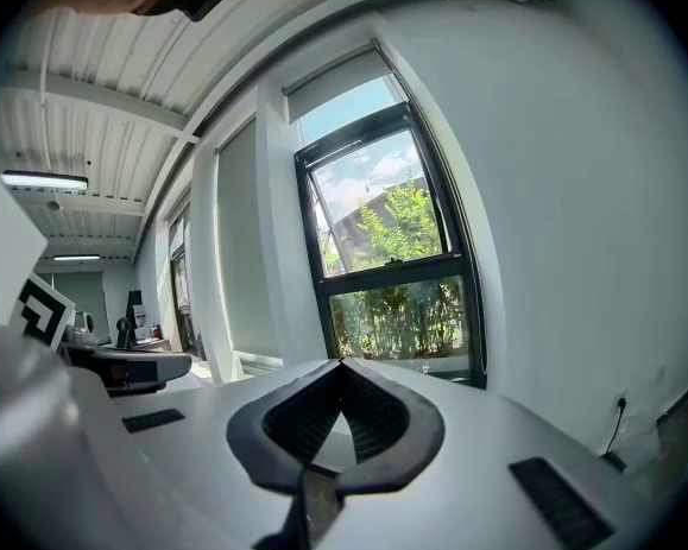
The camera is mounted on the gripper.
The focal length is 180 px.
The spot at pixel (472, 278) sits 25 inches from the camera.
The spot at pixel (488, 298) sits 21 inches from the camera.
The spot at pixel (427, 132) sits 26 inches from the camera.
The spot at pixel (203, 295) sits 46 inches from the camera.
The spot at pixel (361, 334) sits 40 inches from the camera.
The spot at pixel (313, 346) sits 33 inches from the camera.
Straight-line distance, the spot at pixel (234, 345) to the spot at pixel (313, 346): 33 inches.
The estimated depth of the spot at pixel (234, 345) from the camera is 49 inches.
